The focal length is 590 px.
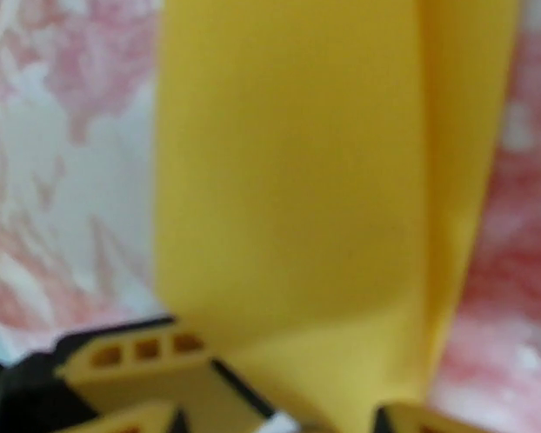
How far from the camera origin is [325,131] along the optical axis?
101mm

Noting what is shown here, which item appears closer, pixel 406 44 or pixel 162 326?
pixel 406 44

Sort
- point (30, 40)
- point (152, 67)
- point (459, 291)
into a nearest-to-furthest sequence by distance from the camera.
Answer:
point (459, 291)
point (152, 67)
point (30, 40)

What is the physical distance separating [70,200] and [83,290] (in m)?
0.056

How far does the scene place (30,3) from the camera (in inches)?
7.66

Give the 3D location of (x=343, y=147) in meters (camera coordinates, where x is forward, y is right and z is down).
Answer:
(0.101, 0.013, -0.012)

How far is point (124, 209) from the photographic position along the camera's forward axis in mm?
196

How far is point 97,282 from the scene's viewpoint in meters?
0.245

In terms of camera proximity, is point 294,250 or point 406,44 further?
point 294,250

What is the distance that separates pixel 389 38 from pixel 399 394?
2.71 inches

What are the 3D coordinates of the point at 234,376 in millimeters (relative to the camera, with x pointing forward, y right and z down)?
(149, -10, 42)

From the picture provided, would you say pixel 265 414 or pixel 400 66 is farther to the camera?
pixel 265 414

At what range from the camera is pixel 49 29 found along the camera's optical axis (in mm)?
189

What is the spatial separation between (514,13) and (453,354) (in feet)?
0.231

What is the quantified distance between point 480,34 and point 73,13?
5.39 inches

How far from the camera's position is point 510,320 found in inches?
3.99

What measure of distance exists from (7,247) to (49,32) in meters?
0.208

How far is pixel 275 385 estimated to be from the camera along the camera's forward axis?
121 mm

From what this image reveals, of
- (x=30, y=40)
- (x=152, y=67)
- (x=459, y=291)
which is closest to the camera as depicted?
(x=459, y=291)

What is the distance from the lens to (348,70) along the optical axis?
0.095m

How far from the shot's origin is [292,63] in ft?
0.328

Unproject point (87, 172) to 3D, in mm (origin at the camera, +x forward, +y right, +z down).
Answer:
(207, -68, -15)
